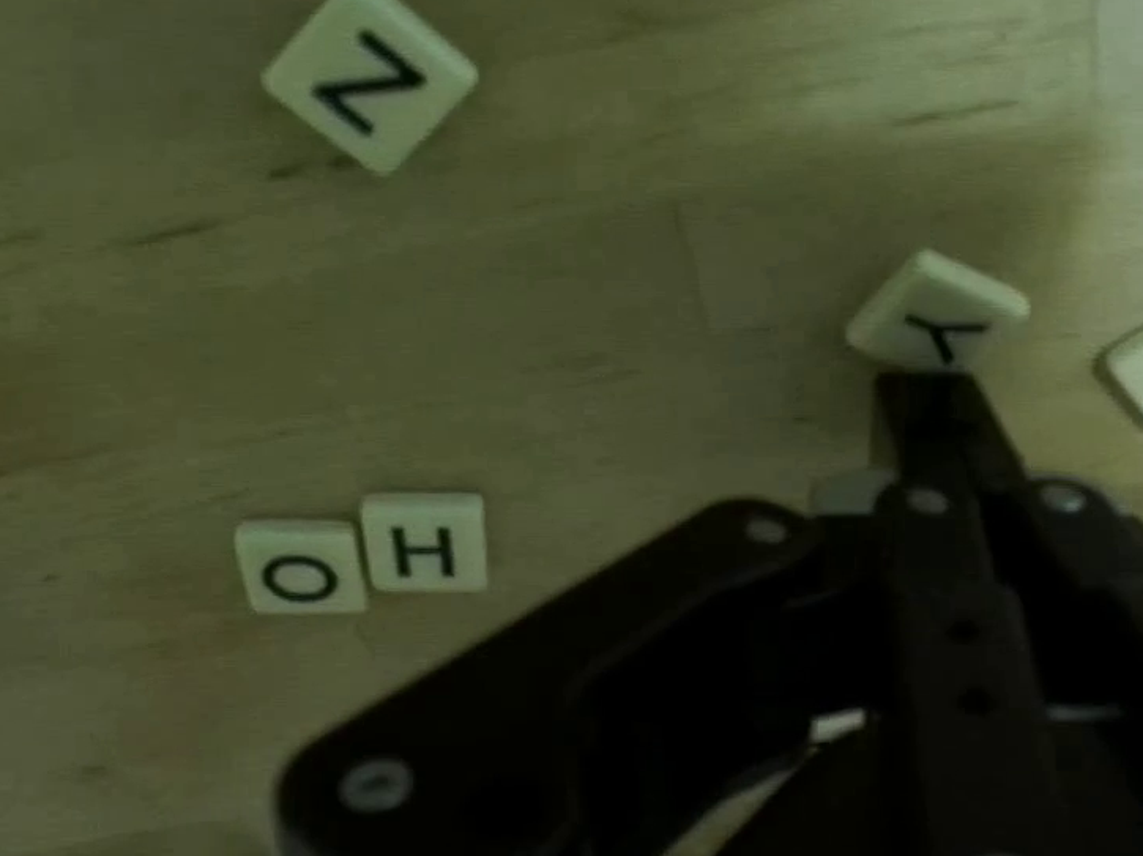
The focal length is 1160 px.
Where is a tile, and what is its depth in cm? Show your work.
Location: (369, 74)
Endpoints: (323, 134), (420, 19)
Size in the image = sqrt((420 - 323)**2 + (134 - 19)**2) = 150 px
Actual size ~ 1.9 cm
Distance from the camera = focal length * actual size / size in the image = 1160 * 1.9 / 150 = 14.7 cm
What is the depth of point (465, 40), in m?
0.139
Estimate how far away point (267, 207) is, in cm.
15.1
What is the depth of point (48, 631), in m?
0.196
